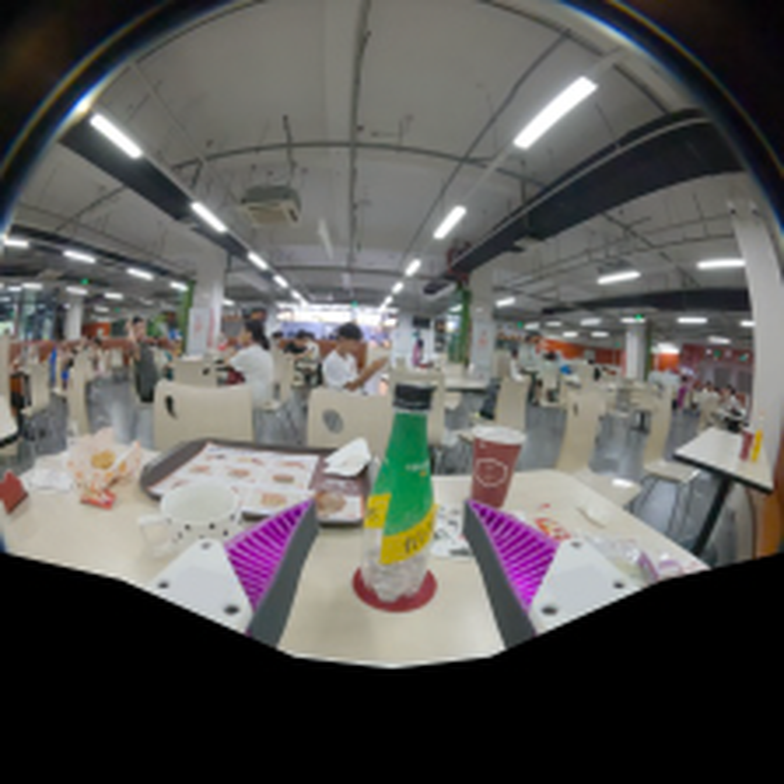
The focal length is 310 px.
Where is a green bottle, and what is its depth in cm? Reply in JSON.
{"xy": [400, 509], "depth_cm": 22.6}
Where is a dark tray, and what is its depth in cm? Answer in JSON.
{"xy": [176, 460], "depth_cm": 46.5}
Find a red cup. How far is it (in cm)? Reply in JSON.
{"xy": [495, 449], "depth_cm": 44.6}
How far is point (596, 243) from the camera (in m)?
4.219
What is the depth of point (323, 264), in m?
7.243
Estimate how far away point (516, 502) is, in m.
0.481
